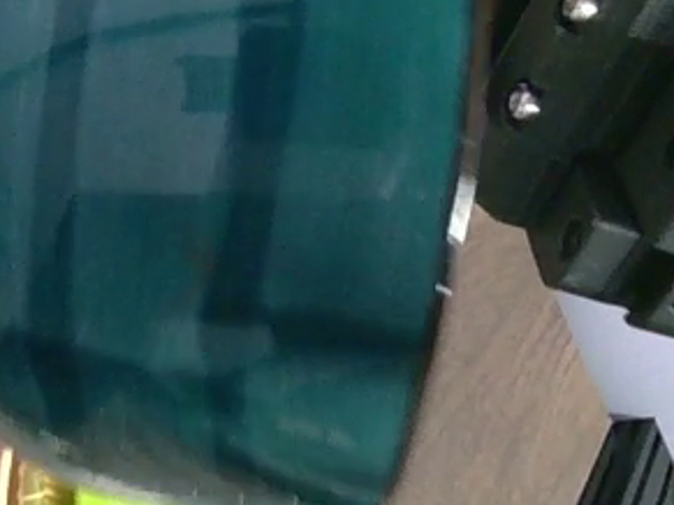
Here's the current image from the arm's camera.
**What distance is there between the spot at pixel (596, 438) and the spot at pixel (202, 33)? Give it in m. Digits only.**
0.691

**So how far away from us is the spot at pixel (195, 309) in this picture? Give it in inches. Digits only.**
3.0

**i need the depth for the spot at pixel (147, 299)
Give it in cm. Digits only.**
7.7

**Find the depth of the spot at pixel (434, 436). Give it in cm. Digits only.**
55.3

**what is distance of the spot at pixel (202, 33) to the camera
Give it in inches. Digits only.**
2.8

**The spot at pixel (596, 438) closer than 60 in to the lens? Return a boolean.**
True

